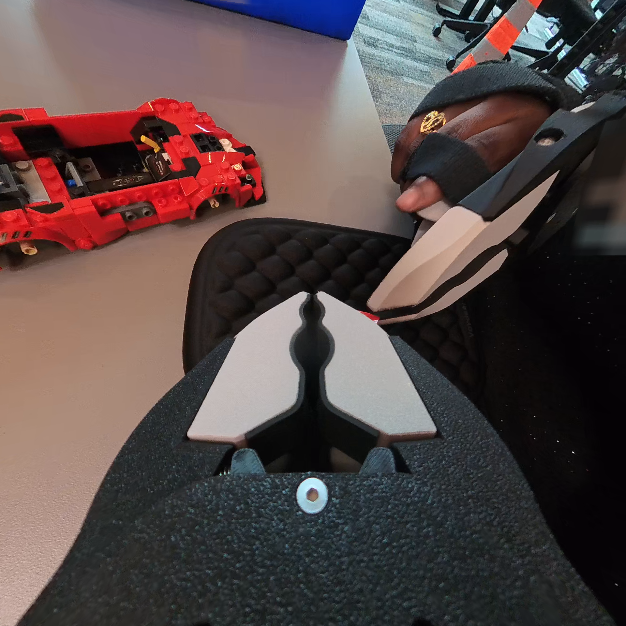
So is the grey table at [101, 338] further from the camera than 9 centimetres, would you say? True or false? true
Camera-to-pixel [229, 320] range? about 12.9 centimetres
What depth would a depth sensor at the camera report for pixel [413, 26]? about 202.2 centimetres
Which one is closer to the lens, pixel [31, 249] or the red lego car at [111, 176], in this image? pixel [31, 249]
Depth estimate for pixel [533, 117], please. about 12.2 centimetres
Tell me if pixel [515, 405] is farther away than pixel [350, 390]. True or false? true
